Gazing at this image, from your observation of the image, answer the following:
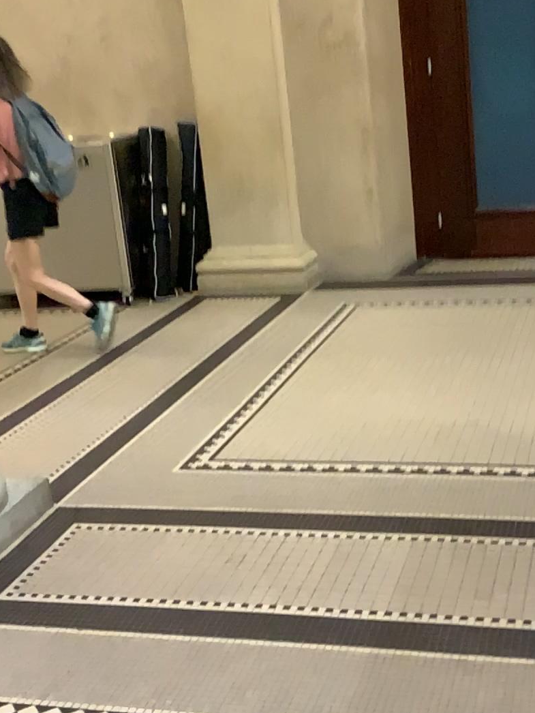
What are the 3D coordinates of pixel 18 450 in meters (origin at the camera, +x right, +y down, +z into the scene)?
(-0.97, 0.36, 4.32)

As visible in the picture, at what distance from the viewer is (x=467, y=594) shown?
2.93 metres

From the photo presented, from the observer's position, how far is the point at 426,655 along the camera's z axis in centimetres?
267

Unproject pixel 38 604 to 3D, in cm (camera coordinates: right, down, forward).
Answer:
(-64, 69, 314)

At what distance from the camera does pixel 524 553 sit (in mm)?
3125

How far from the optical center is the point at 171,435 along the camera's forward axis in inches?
172

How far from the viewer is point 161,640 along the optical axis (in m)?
2.89

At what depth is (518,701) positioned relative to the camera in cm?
246

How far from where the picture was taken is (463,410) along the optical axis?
14.1 feet

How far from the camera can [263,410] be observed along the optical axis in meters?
4.56

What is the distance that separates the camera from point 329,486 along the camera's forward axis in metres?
3.76

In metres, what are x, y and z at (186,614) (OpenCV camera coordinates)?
(-0.21, 0.69, 3.00)
